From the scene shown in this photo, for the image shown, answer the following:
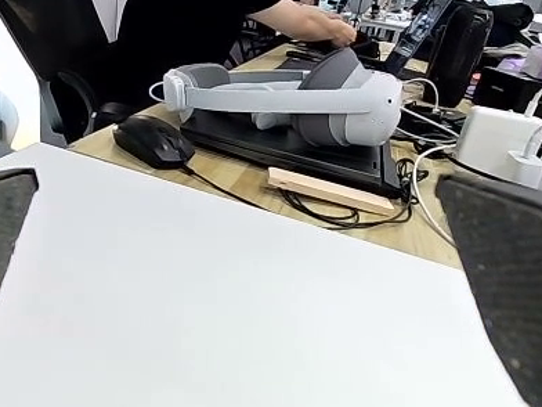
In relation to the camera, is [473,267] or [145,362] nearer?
[473,267]

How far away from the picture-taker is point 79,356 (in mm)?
238

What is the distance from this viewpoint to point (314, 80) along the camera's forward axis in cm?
49.9

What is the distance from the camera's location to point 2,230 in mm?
81

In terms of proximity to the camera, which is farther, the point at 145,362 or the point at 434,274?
the point at 434,274

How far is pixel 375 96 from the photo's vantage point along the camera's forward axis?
493 millimetres

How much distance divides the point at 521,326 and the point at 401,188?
0.46 m

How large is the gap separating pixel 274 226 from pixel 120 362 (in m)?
0.20

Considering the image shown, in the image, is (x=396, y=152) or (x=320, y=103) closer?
(x=320, y=103)

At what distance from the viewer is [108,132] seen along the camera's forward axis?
548mm

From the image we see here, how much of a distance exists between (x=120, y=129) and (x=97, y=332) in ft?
1.01

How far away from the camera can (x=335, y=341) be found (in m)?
0.29

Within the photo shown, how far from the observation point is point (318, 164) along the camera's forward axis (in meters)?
0.50

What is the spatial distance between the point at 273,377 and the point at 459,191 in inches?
7.80

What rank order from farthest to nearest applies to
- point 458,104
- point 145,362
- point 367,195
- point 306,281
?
point 458,104
point 367,195
point 306,281
point 145,362

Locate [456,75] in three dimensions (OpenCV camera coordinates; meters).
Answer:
(0.408, -0.283, 0.941)

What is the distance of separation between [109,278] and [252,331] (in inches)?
4.34

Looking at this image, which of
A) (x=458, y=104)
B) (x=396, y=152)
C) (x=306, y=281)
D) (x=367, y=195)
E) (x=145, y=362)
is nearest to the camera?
(x=145, y=362)

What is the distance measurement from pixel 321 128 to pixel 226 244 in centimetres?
22.2

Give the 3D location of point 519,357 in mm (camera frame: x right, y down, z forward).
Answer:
(41, 25, 75)

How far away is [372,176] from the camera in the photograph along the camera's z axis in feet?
1.64

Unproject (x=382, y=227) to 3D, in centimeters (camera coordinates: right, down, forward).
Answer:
(11.6, 2.5, 45.3)

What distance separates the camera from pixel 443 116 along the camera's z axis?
0.84 m
